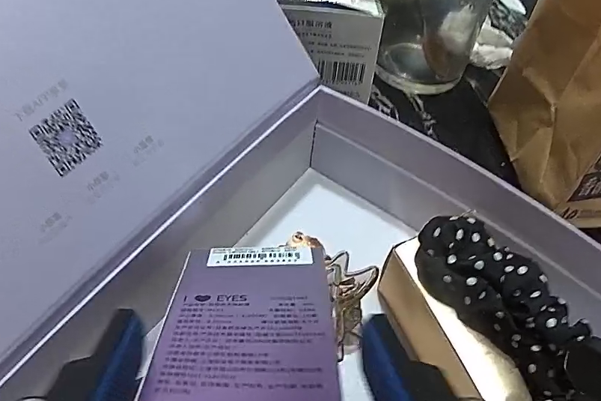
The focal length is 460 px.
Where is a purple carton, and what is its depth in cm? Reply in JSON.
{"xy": [242, 381], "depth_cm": 10.6}
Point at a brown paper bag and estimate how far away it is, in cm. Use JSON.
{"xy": [587, 114], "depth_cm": 17.2}
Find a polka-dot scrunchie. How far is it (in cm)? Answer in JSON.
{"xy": [496, 290], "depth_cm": 14.2}
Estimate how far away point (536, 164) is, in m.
0.22
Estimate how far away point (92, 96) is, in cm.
14.5
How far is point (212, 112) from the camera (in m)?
0.17
